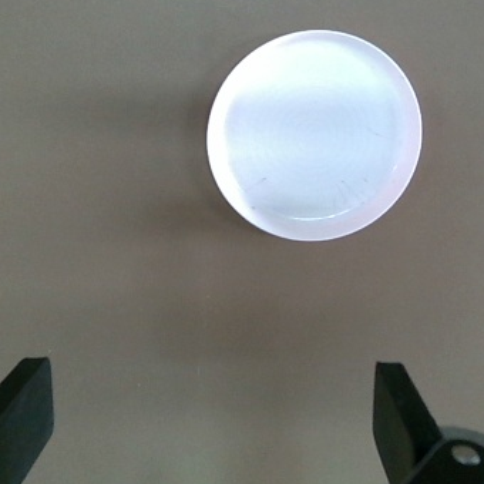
Operator: how far till the fingertips are even with the plate located at (315, 118)
Robot: approx. 321 mm
Operator: The plate located at (315, 118) sits on which side of the fingers, left or right?
Robot: right
Operator: vertical offset, wrist-cam image, gripper line to the plate located at (315, 118)
Robot: up: 71 mm
